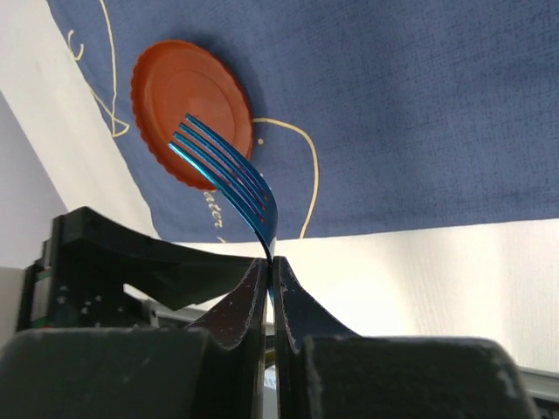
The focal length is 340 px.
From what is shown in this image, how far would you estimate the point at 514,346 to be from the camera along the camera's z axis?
1.113ft

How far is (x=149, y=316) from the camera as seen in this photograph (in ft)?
0.716

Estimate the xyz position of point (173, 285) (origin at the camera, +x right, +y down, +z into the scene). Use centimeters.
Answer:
(-6.5, 4.5, 20.8)

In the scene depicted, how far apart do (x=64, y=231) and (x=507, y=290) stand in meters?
0.356

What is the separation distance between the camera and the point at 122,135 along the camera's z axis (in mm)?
496

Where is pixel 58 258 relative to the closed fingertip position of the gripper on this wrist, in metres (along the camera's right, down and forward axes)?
(-0.097, 0.001, 0.006)

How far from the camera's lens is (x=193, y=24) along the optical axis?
35.0cm

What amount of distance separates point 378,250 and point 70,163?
1.854 feet

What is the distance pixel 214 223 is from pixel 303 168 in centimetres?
17.6

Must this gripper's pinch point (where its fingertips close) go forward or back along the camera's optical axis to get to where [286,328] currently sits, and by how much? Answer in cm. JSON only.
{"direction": "back", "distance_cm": 7.6}

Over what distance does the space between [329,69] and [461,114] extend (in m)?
0.116

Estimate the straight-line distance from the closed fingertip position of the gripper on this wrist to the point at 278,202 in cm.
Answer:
25.7

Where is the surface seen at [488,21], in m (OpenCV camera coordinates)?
(0.144, -0.131, 0.232)

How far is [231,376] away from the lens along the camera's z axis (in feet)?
0.146

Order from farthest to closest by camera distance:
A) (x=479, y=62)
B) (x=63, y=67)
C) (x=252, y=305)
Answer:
(x=63, y=67)
(x=479, y=62)
(x=252, y=305)

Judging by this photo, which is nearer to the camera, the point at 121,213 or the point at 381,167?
the point at 381,167

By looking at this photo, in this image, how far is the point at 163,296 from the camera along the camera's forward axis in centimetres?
21.6

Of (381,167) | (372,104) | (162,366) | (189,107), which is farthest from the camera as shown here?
(189,107)

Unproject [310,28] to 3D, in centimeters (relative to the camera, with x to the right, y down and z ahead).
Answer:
(2.7, -15.9, 29.4)

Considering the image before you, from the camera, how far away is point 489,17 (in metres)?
0.231

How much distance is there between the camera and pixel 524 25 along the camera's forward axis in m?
0.224

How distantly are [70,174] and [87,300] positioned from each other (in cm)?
57.4

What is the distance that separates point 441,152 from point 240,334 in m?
0.272

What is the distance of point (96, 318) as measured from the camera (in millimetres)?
163

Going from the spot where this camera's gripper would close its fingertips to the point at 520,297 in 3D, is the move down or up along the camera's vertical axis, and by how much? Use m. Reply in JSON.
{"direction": "down", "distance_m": 0.058}

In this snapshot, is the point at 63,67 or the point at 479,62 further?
the point at 63,67

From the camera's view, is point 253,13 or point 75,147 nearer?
point 253,13
